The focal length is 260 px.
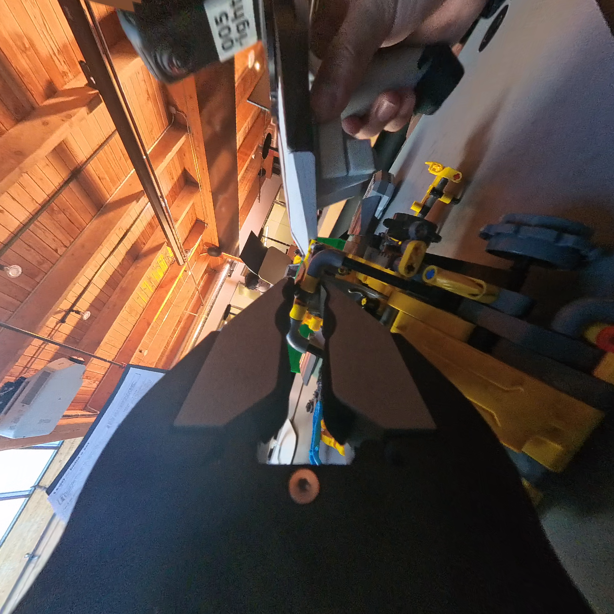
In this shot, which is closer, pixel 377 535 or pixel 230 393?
pixel 377 535

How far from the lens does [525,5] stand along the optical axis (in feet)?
0.728

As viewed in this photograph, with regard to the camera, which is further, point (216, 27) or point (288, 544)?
point (216, 27)

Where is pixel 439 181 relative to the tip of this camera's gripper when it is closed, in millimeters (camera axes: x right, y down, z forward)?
(115, -93, 71)

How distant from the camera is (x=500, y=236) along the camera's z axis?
106 mm

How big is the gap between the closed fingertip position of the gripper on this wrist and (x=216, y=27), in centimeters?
16.9

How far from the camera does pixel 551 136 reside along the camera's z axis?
14.4 centimetres

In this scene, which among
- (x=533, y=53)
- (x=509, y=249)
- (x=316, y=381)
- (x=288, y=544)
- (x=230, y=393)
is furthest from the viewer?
(x=316, y=381)

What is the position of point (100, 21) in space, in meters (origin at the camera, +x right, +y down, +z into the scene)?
(-2.108, -2.907, 2.627)

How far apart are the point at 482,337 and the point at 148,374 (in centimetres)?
67.1

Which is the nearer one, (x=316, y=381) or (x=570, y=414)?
(x=570, y=414)

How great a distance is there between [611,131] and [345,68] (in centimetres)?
12.9

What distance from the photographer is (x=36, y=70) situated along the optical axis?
2.245 metres

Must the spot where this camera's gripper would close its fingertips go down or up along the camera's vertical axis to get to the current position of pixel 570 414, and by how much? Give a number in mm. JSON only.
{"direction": "down", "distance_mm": 48}

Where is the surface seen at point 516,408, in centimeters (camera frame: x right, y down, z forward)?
(7.0, 3.4, 8.6)

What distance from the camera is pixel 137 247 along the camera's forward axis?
4.521 metres

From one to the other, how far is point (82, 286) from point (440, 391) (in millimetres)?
4720

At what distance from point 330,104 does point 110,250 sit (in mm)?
4772

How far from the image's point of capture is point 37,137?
2221mm

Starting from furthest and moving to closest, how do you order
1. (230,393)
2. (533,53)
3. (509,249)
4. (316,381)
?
(316,381) → (533,53) → (509,249) → (230,393)

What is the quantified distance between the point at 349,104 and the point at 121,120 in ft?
12.211

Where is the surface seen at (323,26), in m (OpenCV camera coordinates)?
(0.010, -0.164, 0.151)

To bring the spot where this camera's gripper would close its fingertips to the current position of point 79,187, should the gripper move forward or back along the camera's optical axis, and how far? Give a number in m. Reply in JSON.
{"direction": "forward", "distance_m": 2.868}

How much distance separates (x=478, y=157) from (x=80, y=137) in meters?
4.056

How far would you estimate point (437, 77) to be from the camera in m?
0.170

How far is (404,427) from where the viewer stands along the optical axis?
6.4 centimetres

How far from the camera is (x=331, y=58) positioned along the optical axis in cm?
14.2
